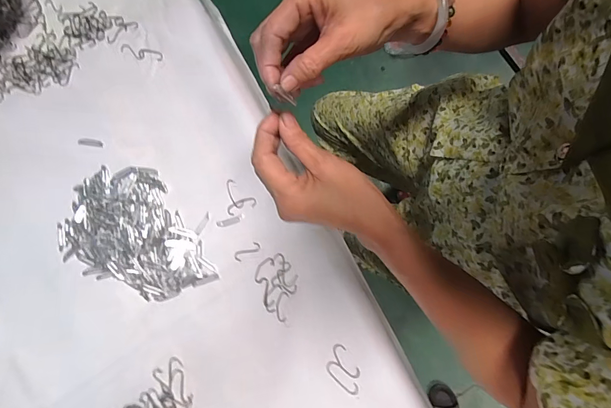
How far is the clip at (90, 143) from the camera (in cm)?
45.3
